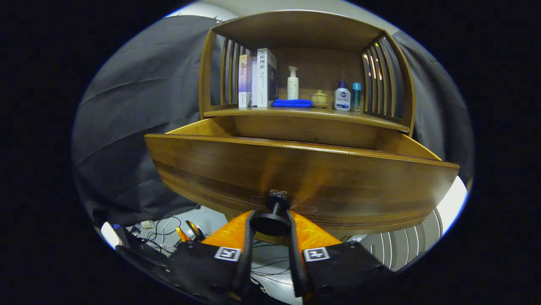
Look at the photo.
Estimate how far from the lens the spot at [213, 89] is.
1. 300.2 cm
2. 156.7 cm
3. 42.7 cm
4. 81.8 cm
4
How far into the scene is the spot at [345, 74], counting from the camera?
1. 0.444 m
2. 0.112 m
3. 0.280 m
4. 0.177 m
1
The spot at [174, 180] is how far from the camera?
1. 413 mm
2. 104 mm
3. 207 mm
3
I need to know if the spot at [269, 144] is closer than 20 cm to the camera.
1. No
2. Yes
2
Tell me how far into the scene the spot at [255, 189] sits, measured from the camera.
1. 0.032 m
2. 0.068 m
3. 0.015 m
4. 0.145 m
4
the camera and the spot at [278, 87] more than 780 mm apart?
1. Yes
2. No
2
